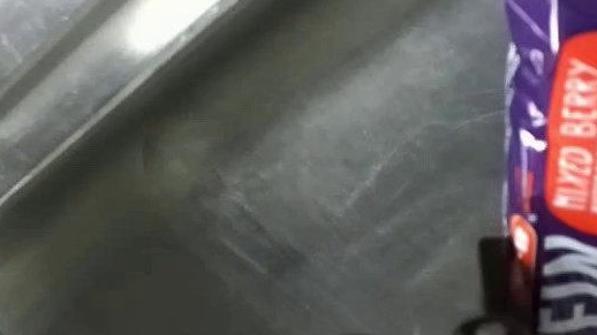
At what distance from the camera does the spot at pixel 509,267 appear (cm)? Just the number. 15
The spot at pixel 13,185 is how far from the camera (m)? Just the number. 0.25
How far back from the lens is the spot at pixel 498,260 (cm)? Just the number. 16
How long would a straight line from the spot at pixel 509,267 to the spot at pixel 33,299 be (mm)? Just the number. 193
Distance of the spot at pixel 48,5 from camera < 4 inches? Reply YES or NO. NO
